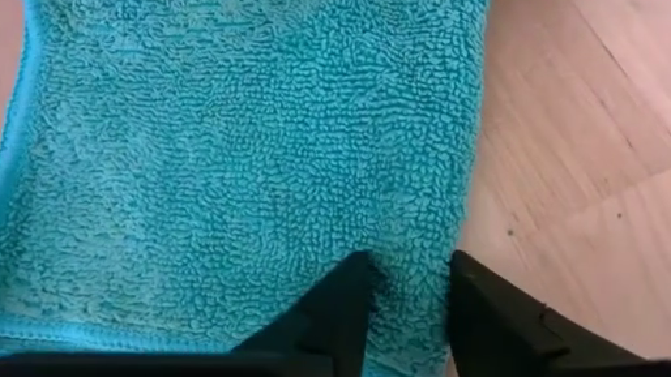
Determine whether the spot at (94, 217) is located at a distance greater than 210 mm from the camera. Answer: no
I'd like the distance from the camera to the spot at (216, 287). Tell me briefly. Answer: Maybe 118 mm.
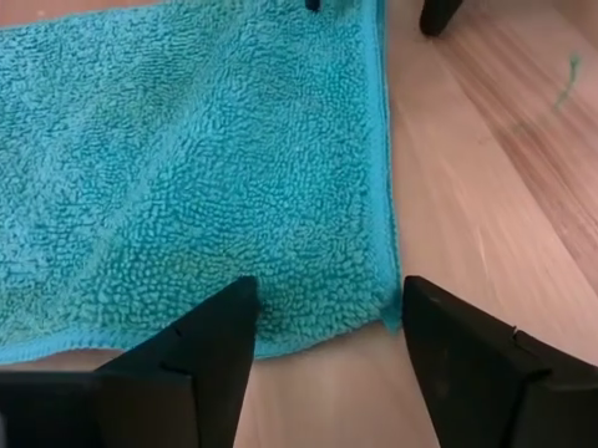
Determine whether the spot at (122, 176) is located at a distance greater than 81 mm from the camera. Answer: yes
I'd like the distance from the camera to the spot at (204, 65). Tell me briefly. Answer: Maybe 159 mm.
